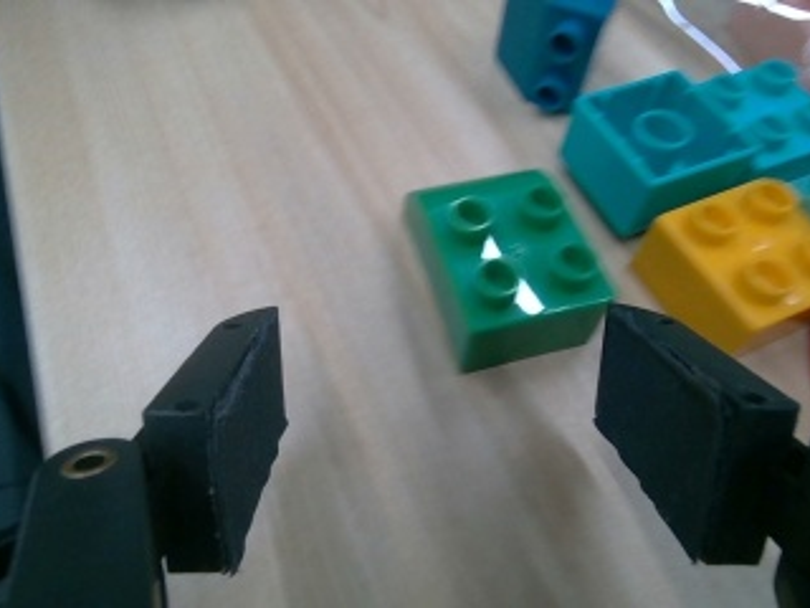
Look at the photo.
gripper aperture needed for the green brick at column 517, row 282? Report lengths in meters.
0.034

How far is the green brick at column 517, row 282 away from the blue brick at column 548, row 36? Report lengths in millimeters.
76

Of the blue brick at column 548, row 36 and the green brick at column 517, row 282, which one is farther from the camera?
blue brick

